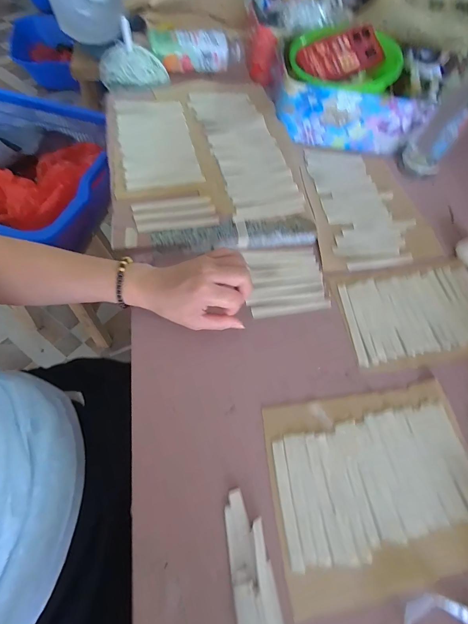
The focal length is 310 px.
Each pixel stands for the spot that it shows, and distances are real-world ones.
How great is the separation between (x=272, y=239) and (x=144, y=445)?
1.072 ft

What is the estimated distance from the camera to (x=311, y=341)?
16.04 inches

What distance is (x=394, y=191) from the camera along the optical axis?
1.821 ft

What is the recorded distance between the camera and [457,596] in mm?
291

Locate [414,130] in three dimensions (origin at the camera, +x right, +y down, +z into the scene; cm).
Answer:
(33.1, -33.2, 55.9)

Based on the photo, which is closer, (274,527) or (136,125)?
(274,527)

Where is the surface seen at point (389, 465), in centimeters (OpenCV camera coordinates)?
(17.4, 17.1, 34.4)

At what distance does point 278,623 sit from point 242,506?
93 mm

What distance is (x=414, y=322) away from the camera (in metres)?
0.440

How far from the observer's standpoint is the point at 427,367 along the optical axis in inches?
15.91

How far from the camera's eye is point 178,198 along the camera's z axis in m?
0.466

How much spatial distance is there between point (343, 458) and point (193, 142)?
529 millimetres

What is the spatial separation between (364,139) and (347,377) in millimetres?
467

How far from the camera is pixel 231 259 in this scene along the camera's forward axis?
345 millimetres

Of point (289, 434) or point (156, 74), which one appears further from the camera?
point (156, 74)

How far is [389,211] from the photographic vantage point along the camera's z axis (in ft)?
1.740

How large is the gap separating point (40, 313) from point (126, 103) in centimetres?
81.3

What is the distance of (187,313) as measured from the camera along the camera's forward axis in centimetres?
34.7

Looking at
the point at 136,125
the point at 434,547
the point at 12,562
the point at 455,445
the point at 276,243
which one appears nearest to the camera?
the point at 12,562

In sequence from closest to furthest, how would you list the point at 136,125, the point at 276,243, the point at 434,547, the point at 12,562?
the point at 12,562, the point at 434,547, the point at 276,243, the point at 136,125

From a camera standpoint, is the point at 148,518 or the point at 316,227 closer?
the point at 148,518

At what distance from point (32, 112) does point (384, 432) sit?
997 millimetres

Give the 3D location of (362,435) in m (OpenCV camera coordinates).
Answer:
(0.148, 0.142, 0.355)
